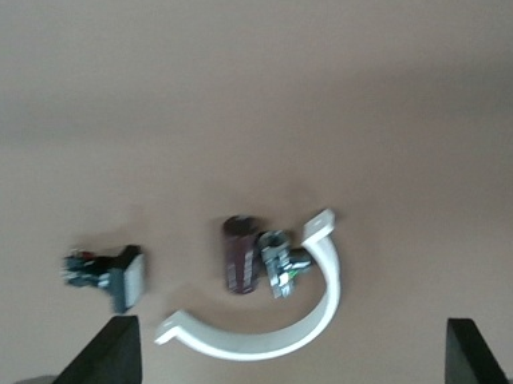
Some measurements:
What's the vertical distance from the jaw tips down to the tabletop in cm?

24.1

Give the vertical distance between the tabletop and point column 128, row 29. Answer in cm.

0.0

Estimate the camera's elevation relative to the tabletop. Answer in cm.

36.0

